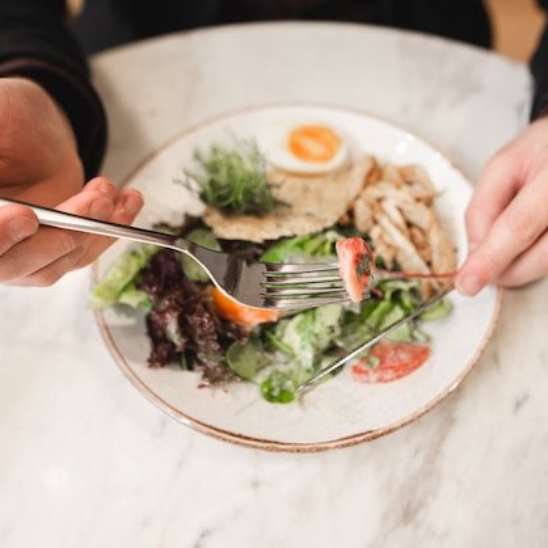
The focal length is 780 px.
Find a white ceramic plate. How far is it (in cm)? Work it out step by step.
Location: (333, 396)
Endpoints: (117, 243), (471, 365)
Span in the image = sqrt((471 - 117)**2 + (365 - 243)**2) = 374 px
Actual span ~ 21.6 cm
Distance = focal length * actual span / span in the image = 780 * 21.6 / 374 = 45.0 cm
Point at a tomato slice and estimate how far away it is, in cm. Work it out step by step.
Location: (391, 361)
Endpoints: (353, 374), (430, 348)
Span in the image = sqrt((430 - 353)**2 + (374 - 348)**2) = 81 px
Actual span ~ 4.9 cm
Distance = focal length * actual span / span in the image = 780 * 4.9 / 81 = 47.2 cm
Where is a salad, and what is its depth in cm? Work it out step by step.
Location: (290, 237)
Endpoints: (93, 306), (447, 243)
Span in the image = sqrt((447 - 93)**2 + (306 - 243)**2) = 360 px
Actual span ~ 22.9 cm
Distance = focal length * actual span / span in the image = 780 * 22.9 / 360 = 49.6 cm
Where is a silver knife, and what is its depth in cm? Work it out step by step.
Location: (371, 341)
Endpoints: (298, 391), (454, 286)
Span in the image = sqrt((454 - 298)**2 + (391 - 286)**2) = 188 px
Actual span ~ 10.8 cm
Distance = focal length * actual span / span in the image = 780 * 10.8 / 188 = 44.8 cm
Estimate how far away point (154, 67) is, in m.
0.629
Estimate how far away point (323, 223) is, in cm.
52.5
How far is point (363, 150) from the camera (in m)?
0.575
